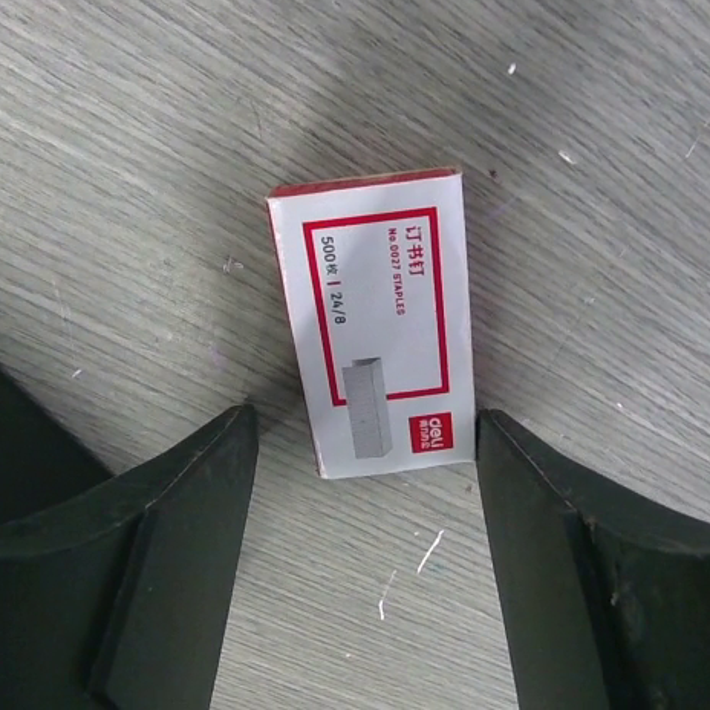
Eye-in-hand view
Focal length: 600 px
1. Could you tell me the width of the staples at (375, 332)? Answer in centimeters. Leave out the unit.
3.8
